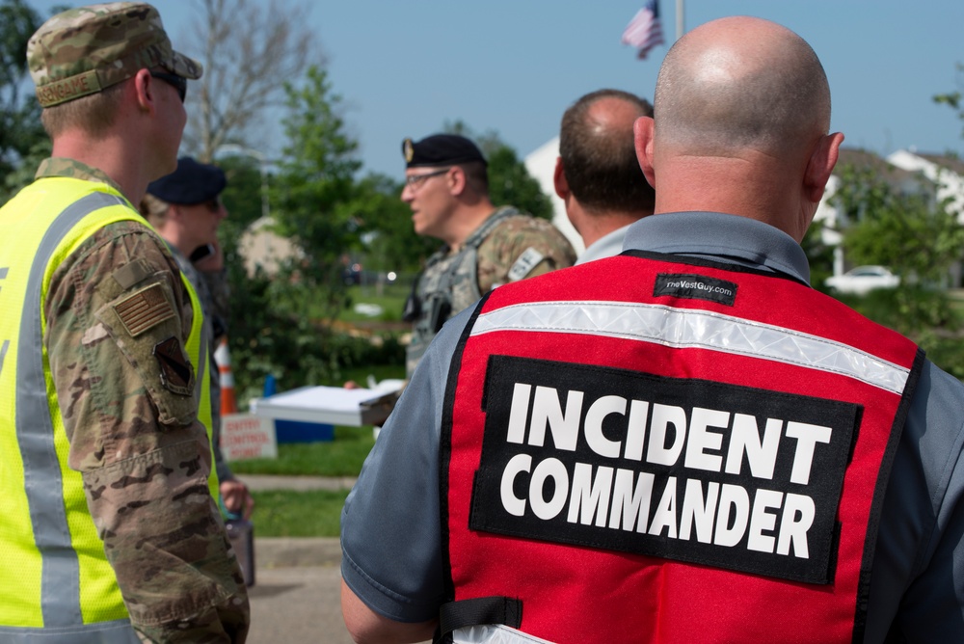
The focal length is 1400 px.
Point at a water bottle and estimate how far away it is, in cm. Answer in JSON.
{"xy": [242, 545], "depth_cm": 403.1}
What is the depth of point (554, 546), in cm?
246.7
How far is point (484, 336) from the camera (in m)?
2.523
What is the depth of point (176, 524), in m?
2.833
